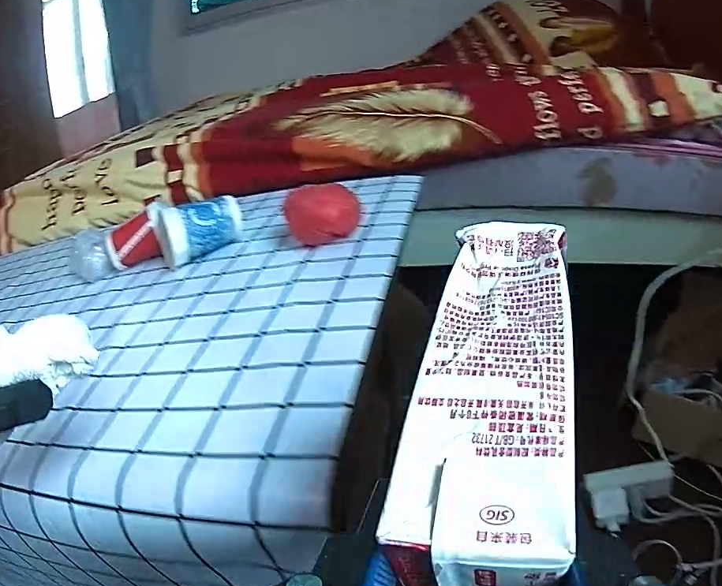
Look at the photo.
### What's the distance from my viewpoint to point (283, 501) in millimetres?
212

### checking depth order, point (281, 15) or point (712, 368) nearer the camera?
point (712, 368)

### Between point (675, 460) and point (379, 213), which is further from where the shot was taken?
point (675, 460)

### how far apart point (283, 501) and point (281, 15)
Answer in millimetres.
2270

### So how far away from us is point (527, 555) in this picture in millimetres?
71

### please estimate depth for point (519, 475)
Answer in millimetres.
83

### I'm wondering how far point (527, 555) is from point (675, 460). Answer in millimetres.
766

